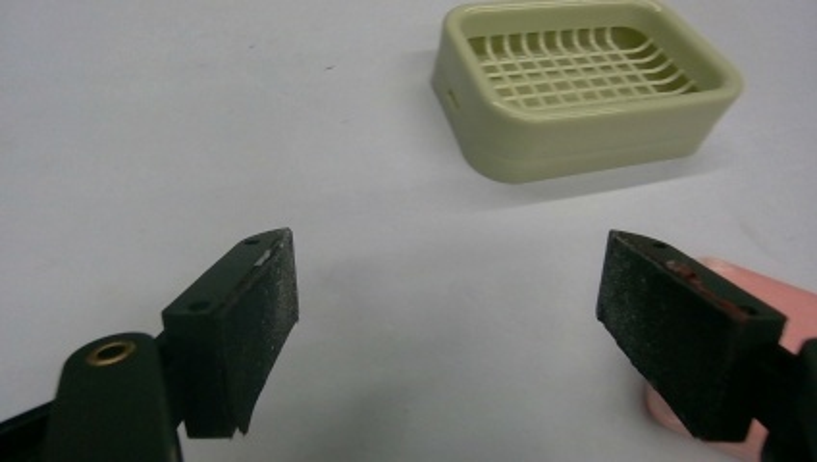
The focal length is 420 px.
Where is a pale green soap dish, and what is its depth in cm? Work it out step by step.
Position in the image: (586, 85)
Edge pixels: (438, 95), (741, 81)
Apparent size = √((741 − 438)² + (95 − 81)²) = 303 px
True size ≈ 13.1 cm
Distance = focal length × true size ÷ apparent size = 420 × 13.1 ÷ 303 = 18.2 cm
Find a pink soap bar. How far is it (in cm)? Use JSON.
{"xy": [787, 299], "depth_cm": 12.4}
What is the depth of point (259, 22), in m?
0.231
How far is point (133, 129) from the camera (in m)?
0.180
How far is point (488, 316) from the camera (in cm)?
14.5
